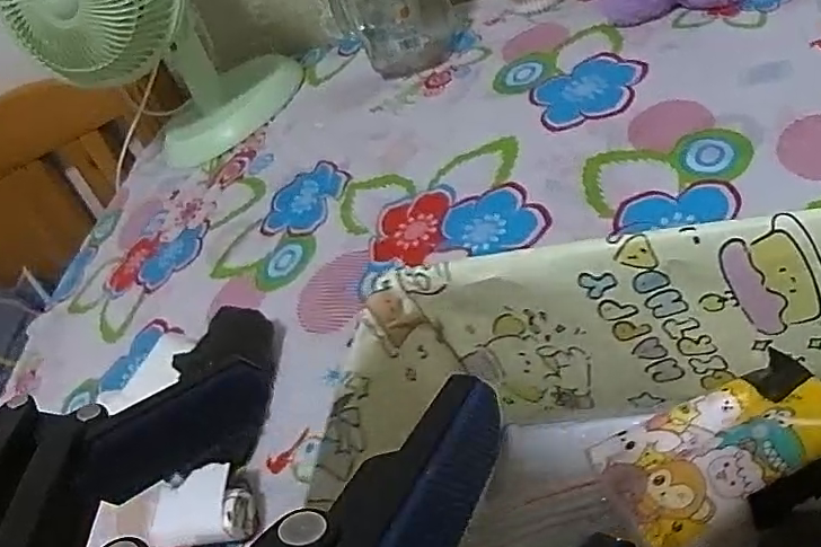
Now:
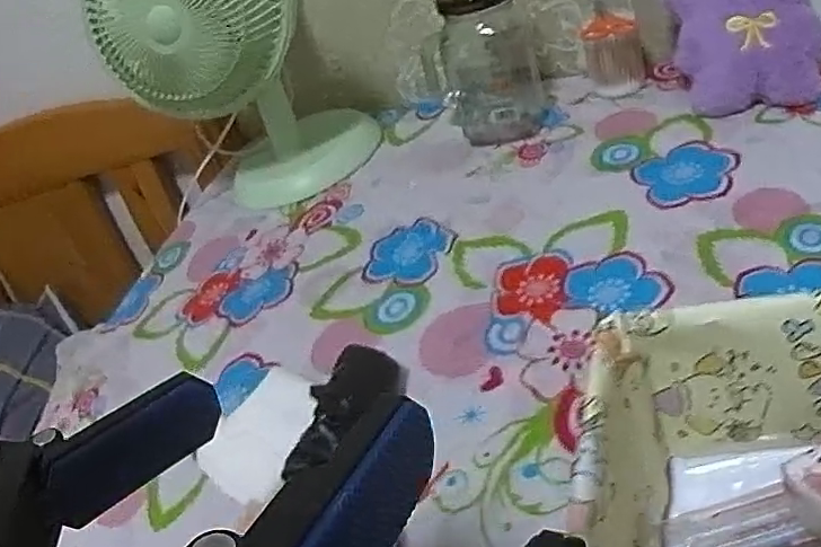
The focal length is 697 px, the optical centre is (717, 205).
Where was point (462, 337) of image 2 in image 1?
[338, 289]
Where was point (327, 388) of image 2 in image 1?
[190, 356]
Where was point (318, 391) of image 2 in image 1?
[180, 360]
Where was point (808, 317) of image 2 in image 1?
[606, 269]
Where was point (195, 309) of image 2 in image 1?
[119, 279]
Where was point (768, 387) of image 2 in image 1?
[583, 351]
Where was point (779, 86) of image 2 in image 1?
out of view
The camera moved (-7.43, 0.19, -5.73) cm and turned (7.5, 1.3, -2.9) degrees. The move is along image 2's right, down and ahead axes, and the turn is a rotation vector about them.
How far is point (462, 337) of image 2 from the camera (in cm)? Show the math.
In image 1: (338, 289)
Lens distortion: too large to triangulate
Depth ≈ 40.2 cm
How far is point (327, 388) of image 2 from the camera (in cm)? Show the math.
In image 1: (190, 356)
Lens distortion: too large to triangulate
Depth ≈ 31.6 cm
